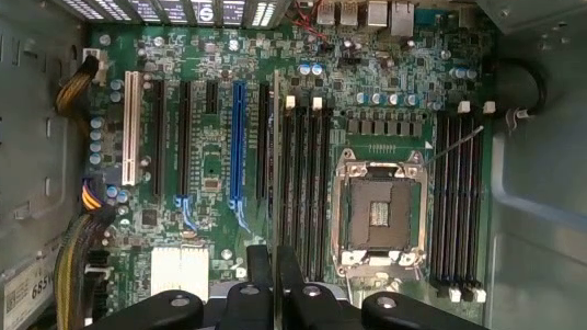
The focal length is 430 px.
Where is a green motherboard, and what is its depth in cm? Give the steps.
Location: (215, 190)
Endpoints: (88, 154), (437, 164)
Span in pixels = sqrt((437 - 88)^2 + (164 - 154)^2) = 349 px
True span ≈ 27.6 cm
Depth = focal length * true span / span in pixels = 430 * 27.6 / 349 = 34.0 cm
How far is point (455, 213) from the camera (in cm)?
34.5
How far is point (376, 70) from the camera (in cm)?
34.3
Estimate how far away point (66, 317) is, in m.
0.259
